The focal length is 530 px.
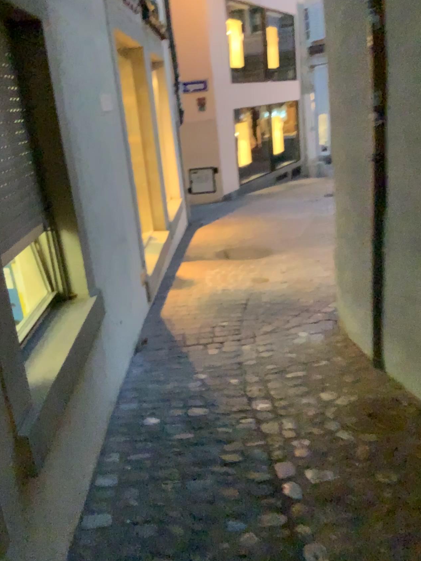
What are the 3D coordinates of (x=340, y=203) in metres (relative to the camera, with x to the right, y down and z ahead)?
(0.76, -0.45, 3.11)

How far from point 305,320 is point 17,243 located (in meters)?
2.41

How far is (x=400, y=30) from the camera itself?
2.15 metres

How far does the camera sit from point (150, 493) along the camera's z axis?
2.07 metres

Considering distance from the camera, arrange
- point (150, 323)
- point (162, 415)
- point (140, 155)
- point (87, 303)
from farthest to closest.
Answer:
point (140, 155)
point (150, 323)
point (162, 415)
point (87, 303)

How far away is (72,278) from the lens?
93.0 inches

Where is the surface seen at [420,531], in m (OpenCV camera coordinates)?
(0.68, 0.81, 1.75)

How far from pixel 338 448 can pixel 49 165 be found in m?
1.69

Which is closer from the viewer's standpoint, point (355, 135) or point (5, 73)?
point (5, 73)

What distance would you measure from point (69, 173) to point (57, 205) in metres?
0.17

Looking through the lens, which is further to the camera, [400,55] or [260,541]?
[400,55]

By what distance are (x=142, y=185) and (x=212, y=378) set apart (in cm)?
237

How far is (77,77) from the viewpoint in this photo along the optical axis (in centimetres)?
261

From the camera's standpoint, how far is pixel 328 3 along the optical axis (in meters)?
2.77

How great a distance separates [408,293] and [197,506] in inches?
52.1

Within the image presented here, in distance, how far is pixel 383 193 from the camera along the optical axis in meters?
2.57

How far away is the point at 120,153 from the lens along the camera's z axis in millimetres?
3702

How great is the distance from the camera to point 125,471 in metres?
2.22

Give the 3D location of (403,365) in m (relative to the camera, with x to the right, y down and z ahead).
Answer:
(0.94, 0.42, 2.62)

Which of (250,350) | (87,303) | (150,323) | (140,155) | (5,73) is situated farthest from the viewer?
(140,155)

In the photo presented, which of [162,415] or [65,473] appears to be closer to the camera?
[65,473]

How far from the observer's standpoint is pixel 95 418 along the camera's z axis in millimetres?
2312

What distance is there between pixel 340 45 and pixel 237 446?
6.73 feet
